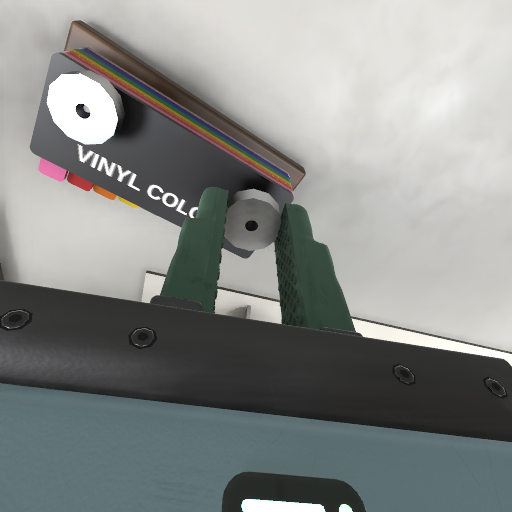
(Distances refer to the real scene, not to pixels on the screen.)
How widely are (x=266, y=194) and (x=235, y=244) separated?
1.05 inches

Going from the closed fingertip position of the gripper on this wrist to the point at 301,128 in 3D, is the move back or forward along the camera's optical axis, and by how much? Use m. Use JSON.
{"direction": "forward", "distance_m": 0.040}

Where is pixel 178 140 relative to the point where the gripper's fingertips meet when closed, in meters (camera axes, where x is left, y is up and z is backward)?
(0.034, 0.035, -0.002)

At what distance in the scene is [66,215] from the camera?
0.223 meters

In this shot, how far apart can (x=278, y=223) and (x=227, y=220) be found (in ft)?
0.073

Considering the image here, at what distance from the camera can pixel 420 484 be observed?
0.049m

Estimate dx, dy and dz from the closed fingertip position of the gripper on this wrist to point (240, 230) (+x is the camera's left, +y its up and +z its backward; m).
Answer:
(0.005, -0.007, 0.004)

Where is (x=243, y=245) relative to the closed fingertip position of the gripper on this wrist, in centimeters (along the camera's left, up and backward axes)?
(0.4, -1.4, -0.1)

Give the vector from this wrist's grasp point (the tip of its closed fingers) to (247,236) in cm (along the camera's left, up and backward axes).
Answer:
(0.2, -1.0, 0.2)

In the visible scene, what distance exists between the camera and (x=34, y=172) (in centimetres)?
20.5

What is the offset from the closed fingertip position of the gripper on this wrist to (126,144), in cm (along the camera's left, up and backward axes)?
(5.8, 3.3, -0.3)

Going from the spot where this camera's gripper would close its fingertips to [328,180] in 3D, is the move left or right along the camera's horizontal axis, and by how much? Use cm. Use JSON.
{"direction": "right", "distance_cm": 4.8}

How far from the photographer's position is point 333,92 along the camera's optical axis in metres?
0.180

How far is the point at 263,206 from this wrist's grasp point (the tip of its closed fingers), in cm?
1.2

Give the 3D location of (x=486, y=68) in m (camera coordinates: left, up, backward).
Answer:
(-0.121, 0.098, -0.174)

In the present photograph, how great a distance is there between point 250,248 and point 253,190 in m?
0.027

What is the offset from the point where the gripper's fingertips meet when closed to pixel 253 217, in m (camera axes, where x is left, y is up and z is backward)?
(-0.001, -0.002, 0.007)

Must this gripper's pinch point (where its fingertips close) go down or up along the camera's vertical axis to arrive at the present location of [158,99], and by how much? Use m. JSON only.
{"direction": "up", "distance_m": 0.056}

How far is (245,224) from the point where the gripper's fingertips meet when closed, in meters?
0.006

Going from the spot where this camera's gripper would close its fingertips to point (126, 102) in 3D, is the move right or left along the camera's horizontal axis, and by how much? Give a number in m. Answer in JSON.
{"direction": "left", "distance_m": 0.054}
